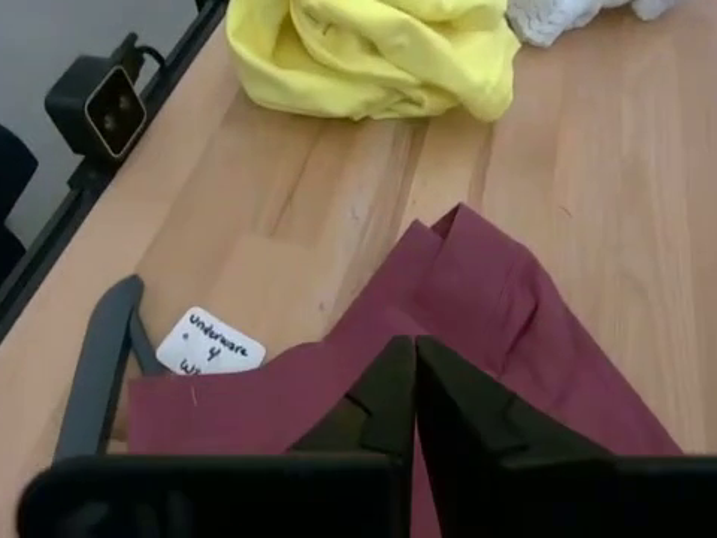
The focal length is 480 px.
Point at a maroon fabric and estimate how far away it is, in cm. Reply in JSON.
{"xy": [483, 323], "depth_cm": 26.4}
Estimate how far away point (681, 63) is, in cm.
40.7
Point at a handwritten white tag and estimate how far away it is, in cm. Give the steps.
Location: (214, 344)
Edge pixels: (171, 330), (240, 372)
Apparent size = sqrt((240 - 171)^2 + (372 - 330)^2) = 81 px
Real size ≈ 4.5 cm
Depth = focal length * real size / apparent size = 480 * 4.5 / 81 = 26.7 cm
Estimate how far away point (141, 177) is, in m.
0.31
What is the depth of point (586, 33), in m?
0.42
